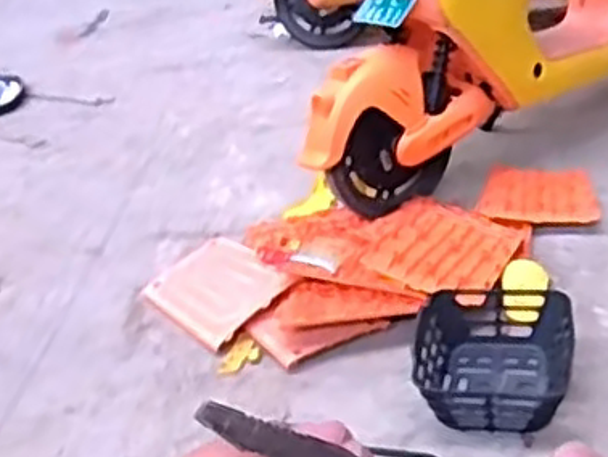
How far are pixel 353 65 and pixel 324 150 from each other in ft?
0.770

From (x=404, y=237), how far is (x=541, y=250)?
1.227ft

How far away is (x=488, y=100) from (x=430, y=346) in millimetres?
970

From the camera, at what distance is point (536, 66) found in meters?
2.758

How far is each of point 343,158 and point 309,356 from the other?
63.6cm

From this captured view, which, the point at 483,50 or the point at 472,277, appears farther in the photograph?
the point at 483,50

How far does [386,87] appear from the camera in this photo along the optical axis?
8.098ft

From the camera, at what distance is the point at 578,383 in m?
1.923

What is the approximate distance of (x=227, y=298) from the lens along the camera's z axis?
2.276 meters

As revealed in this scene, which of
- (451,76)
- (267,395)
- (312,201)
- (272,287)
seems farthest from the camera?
(312,201)

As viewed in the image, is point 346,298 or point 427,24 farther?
point 427,24

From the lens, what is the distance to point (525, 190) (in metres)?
2.646

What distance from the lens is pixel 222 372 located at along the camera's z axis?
6.848ft

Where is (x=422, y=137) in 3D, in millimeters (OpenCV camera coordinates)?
(316, -243, 2533)

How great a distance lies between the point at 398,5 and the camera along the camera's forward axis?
2466 millimetres

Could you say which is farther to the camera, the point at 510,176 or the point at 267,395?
the point at 510,176

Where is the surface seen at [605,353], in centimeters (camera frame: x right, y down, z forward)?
(63.0, 26.0, 197.0)

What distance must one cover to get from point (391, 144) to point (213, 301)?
2.131 ft

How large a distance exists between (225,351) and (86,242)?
0.900 metres

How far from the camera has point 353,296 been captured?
2.172 m

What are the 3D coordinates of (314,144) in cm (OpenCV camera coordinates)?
(2.7, -22.0, 247.4)

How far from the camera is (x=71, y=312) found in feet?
8.058

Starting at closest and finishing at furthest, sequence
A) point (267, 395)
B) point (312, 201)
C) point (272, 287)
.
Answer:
point (267, 395)
point (272, 287)
point (312, 201)
